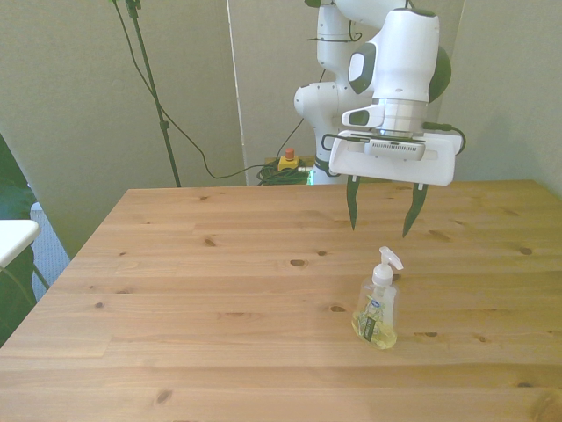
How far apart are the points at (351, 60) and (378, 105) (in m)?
0.13
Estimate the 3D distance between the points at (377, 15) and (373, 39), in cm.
17.3
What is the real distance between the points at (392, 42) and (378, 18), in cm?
24.4
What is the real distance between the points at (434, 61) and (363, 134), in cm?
13.9
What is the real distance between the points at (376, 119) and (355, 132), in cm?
3.9
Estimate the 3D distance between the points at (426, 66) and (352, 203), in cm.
23.5
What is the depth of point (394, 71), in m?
0.50
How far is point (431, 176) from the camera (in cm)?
54.3
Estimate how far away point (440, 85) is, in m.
0.59
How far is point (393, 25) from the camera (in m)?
0.49
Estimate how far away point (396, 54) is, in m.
0.49
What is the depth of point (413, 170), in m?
0.55
